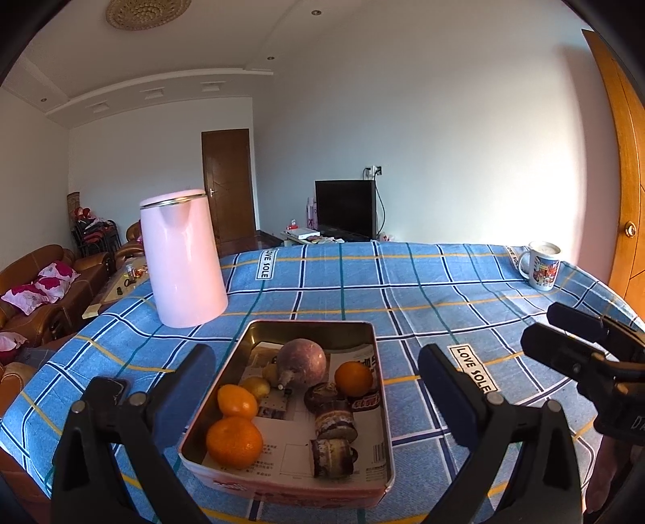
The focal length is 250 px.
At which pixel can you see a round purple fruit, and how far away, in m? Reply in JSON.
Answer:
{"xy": [301, 363], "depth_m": 0.214}

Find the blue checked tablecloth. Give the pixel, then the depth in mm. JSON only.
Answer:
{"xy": [403, 290], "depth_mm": 445}

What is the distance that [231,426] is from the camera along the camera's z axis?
159mm

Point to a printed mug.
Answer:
(542,266)

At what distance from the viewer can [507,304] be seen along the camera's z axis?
0.36m

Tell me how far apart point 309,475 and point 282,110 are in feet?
11.80

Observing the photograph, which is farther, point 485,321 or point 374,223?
point 374,223

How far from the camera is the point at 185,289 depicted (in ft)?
1.14

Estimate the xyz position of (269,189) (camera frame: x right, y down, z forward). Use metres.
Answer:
(-0.744, -1.387, 3.733)

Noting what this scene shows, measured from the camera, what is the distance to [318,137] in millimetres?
2285

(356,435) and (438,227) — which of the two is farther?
(438,227)

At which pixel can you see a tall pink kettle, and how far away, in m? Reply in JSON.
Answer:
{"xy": [181, 258], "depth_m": 0.334}

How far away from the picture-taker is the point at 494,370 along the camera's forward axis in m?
0.23

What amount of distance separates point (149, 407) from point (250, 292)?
16.43 inches

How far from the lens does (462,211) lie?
123.9cm

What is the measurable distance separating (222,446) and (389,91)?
2.00 m

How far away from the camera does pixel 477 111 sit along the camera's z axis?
36.11 inches

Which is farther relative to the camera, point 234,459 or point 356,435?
point 356,435

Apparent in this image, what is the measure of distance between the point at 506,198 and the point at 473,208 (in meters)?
0.23

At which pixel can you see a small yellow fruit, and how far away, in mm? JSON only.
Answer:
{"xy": [256, 386], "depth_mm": 221}

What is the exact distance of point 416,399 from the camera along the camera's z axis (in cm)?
21.3

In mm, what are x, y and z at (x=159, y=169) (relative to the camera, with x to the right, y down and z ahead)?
(-2570, -1758, 3186)

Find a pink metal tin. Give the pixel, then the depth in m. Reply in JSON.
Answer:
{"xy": [290, 486], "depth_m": 0.110}
